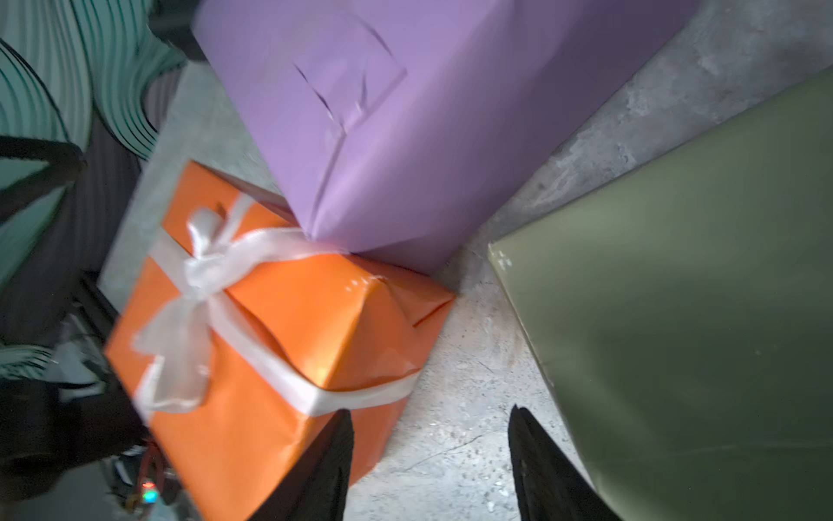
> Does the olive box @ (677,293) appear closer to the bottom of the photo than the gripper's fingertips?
No
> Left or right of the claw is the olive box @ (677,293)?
Right
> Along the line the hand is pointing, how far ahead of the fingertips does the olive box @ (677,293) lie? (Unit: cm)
4.3 centimeters
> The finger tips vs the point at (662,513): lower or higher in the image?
Higher
